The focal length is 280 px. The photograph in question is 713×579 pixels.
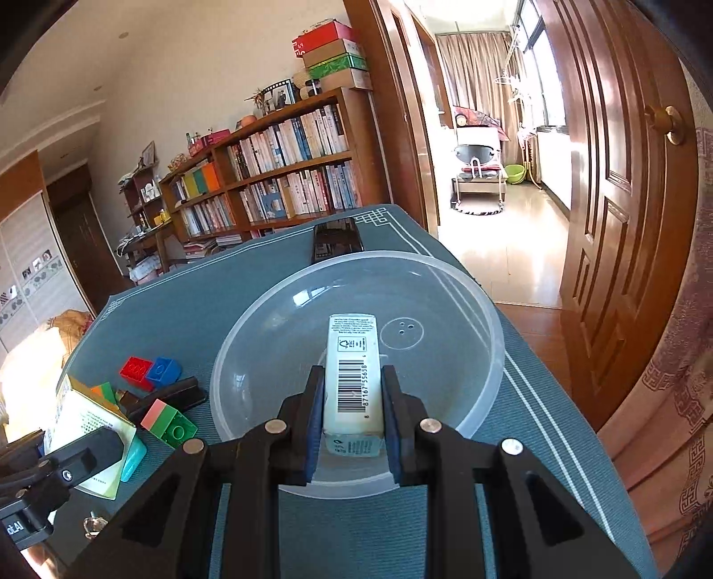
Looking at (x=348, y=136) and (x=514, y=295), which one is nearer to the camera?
(x=348, y=136)

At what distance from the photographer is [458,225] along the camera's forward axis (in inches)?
90.90

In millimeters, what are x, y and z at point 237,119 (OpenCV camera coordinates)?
(-635, -1036, 1178)

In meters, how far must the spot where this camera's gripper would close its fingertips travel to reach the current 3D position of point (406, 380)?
0.070

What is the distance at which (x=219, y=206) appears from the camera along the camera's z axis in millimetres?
1466

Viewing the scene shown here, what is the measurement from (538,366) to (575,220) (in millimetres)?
1158

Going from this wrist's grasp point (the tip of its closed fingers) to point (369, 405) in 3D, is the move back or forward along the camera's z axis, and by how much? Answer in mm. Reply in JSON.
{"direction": "back", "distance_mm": 25}

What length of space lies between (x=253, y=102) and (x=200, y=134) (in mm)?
544

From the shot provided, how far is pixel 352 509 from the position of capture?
12.8 centimetres

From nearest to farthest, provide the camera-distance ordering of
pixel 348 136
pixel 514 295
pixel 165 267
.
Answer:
1. pixel 348 136
2. pixel 514 295
3. pixel 165 267

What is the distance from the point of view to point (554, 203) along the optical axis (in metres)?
2.446

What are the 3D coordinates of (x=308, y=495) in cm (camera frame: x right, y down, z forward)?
(-2.2, 9.8, 11.5)

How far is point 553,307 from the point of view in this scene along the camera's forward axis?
45.94 inches

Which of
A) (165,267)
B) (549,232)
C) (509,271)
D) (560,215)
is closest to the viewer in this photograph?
(509,271)

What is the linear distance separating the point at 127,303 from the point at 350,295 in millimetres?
564

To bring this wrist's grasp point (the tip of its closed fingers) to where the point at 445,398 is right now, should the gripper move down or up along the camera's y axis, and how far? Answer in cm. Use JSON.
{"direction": "down", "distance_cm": 2.6}

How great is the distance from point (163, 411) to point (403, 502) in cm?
19.7

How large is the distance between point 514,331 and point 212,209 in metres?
1.774

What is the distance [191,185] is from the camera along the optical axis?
4.917 ft

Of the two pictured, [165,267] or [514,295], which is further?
[165,267]

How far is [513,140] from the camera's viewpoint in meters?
3.167

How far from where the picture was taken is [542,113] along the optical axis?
7.622 ft

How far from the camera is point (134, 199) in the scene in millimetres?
1894

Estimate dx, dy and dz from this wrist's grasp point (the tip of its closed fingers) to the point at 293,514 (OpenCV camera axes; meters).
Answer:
(-0.037, 0.093, 0.000)

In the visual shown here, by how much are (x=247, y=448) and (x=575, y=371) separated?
1.122 m

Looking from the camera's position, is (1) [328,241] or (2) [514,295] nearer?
(1) [328,241]

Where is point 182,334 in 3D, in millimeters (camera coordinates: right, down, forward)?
(-228, 41, 317)
